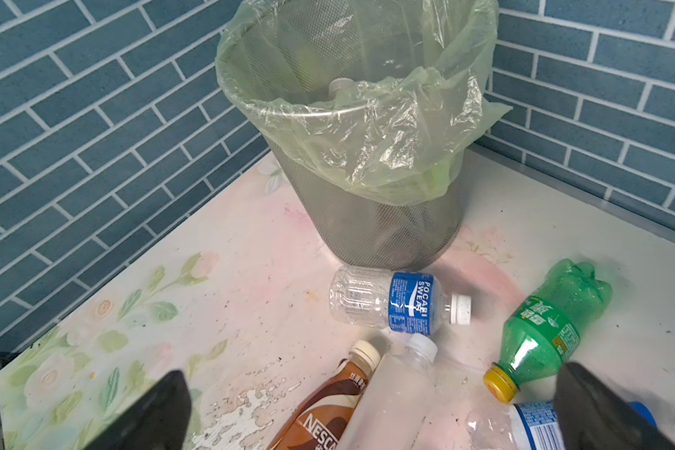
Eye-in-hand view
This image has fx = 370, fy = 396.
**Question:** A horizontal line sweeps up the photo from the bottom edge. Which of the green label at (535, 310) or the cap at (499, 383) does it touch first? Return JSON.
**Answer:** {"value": "the cap"}

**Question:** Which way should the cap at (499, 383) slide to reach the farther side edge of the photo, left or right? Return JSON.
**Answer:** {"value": "left"}

